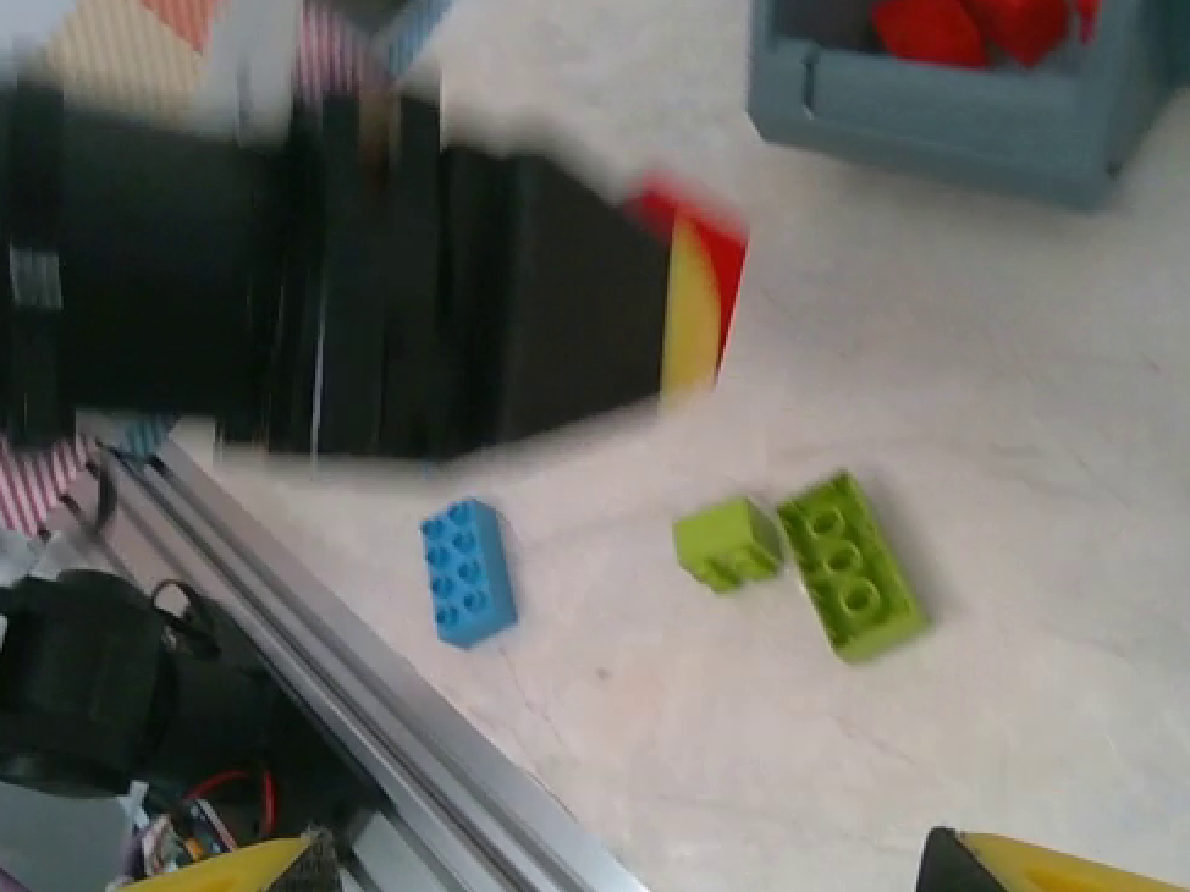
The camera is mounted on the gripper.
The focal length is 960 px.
will need to grip the blue lego at pixel (463, 538), how wide is it
Give it in centimeters.
=> 3.6 centimetres.
Could you work out the distance between the blue lego at pixel (463, 538) and the small lime green studded brick at pixel (729, 543)? Give it in centimeters.
=> 14.2 centimetres.
How long is the blue lego at pixel (463, 538) from one end to the other? Give it in centimeters.
=> 6.7 centimetres.
Which is at less depth: the blue lego at pixel (463, 538) or the small lime green studded brick at pixel (729, 543)?
=> The small lime green studded brick.
